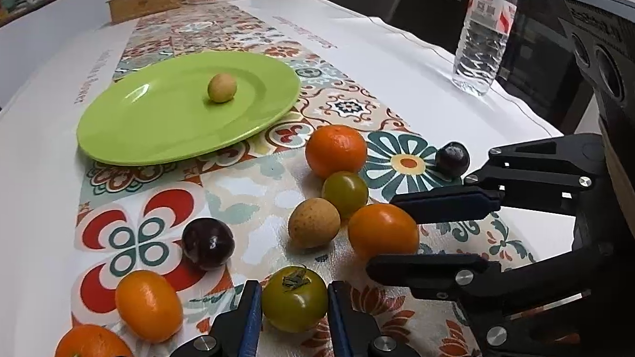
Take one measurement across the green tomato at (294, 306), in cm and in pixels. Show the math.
Actual size ≈ 2.7 cm
Edge pixels: (294, 266), (294, 332)
Apparent size = 332 - 266 = 66 px
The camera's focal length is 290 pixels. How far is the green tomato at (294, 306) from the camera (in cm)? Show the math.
Depth = focal length · actual size / apparent size = 290 · 2.7 / 66 = 11.9 cm
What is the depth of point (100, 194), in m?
0.183
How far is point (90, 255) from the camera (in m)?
0.150
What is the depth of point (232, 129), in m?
0.210
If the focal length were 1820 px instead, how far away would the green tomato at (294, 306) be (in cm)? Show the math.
Depth = focal length · actual size / apparent size = 1820 · 2.7 / 66 = 74.5 cm
